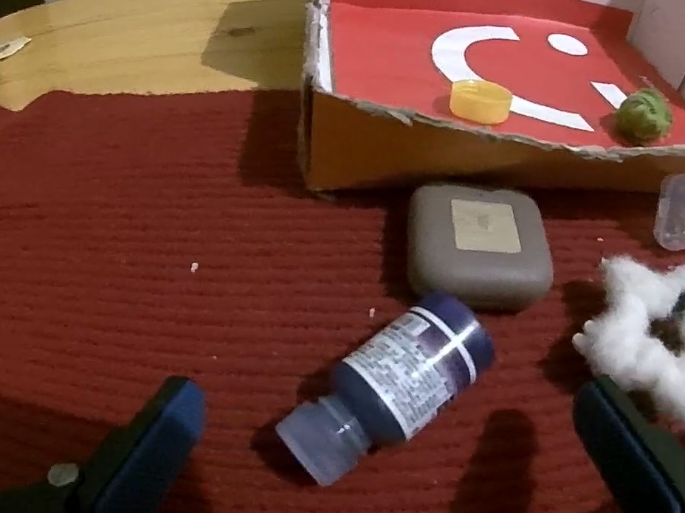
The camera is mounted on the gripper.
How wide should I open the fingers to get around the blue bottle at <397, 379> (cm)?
2.6 centimeters.
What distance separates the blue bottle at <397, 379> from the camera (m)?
0.107 meters.
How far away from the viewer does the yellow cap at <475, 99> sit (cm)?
20.7 centimeters.
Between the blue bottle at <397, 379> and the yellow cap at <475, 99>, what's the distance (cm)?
15.0 centimeters.
